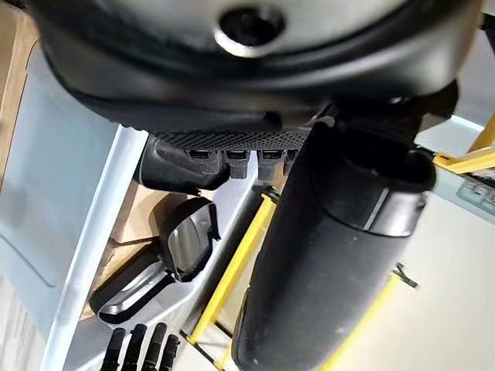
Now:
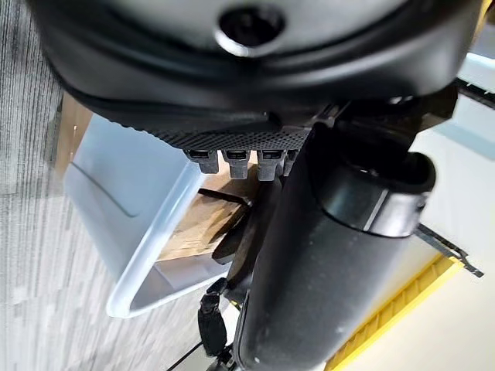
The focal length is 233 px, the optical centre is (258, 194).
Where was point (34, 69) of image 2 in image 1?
out of view
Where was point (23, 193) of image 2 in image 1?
out of view
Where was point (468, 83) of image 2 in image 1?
hidden
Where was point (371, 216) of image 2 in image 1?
on the gripper
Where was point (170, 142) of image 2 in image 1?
on the gripper
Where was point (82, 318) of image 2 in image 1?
out of view
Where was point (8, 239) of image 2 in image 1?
out of view
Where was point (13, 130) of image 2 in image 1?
out of view
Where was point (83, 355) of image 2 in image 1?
out of view
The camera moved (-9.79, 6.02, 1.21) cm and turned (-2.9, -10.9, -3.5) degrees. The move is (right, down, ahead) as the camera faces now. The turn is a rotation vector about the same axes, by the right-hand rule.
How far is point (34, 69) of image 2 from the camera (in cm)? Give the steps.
In image 1: out of view, so can't triangulate
Estimated depth: about 44.5 cm
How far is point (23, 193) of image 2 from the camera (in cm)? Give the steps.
In image 1: out of view, so can't triangulate
Estimated depth: about 56.4 cm
